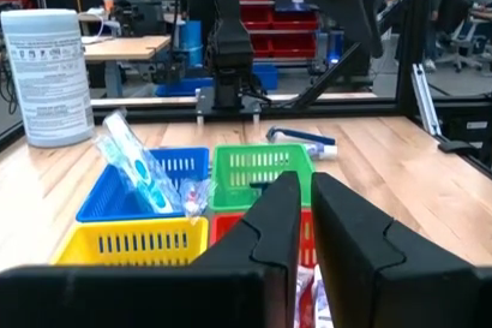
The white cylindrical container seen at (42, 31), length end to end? 21.3 cm
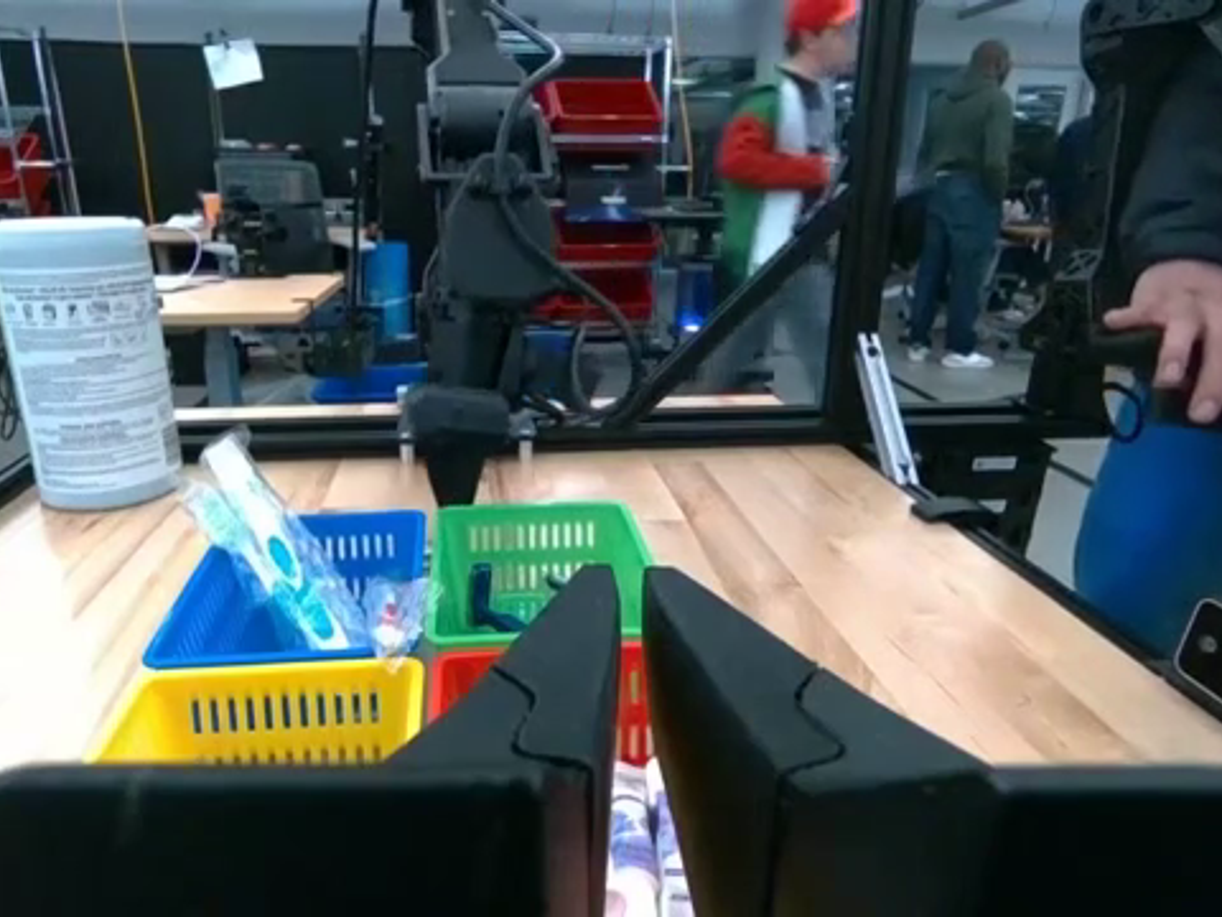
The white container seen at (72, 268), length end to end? 21.2 cm
